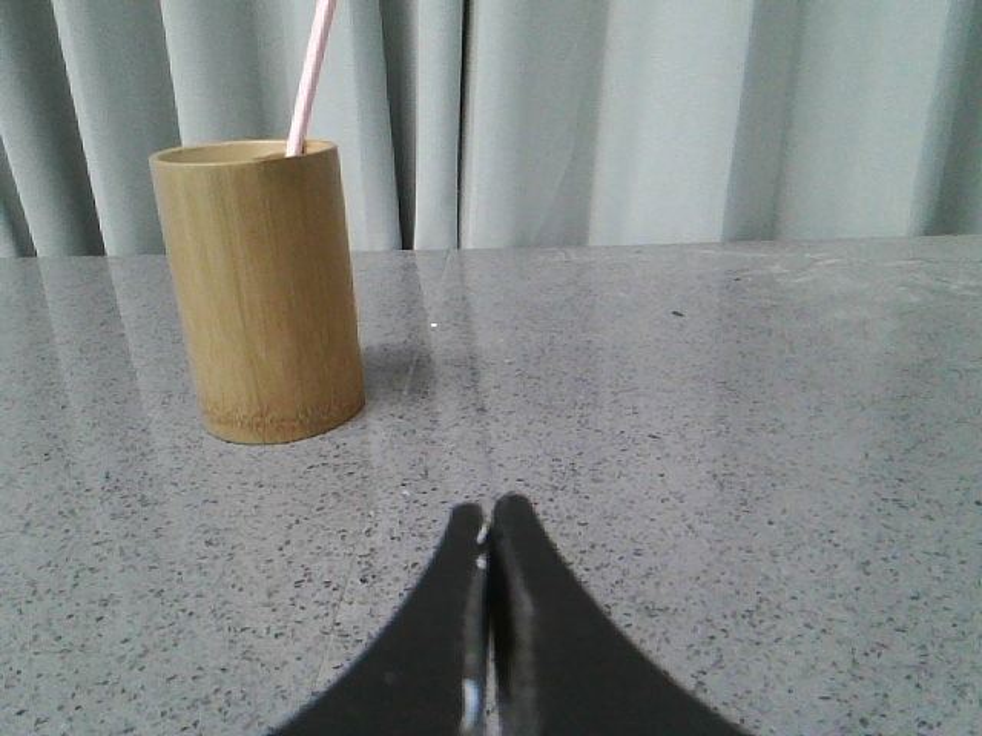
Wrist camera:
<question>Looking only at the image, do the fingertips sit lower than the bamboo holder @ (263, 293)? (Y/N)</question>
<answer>Y</answer>
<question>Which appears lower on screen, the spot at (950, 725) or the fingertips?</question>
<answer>The spot at (950, 725)</answer>
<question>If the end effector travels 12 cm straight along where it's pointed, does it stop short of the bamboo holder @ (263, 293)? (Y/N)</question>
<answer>Y</answer>
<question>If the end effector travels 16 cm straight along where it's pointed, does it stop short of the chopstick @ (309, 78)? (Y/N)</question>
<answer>Y</answer>
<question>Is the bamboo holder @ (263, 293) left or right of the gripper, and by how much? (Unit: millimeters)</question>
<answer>Left by 99 mm</answer>
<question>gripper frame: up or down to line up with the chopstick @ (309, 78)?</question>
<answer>Up</answer>
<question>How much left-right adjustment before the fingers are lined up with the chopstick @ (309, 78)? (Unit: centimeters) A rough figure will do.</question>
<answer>Left by 9 cm</answer>
